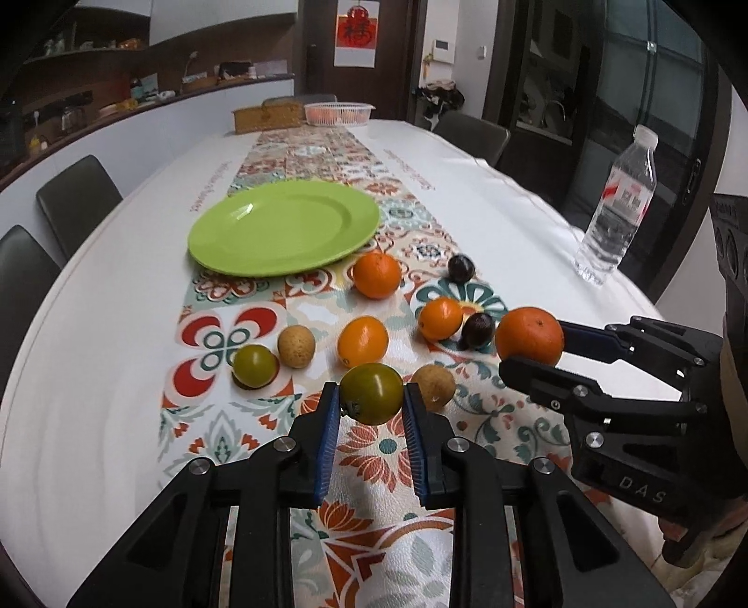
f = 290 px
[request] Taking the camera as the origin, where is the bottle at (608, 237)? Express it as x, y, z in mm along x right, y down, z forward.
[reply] [287, -97, 248]
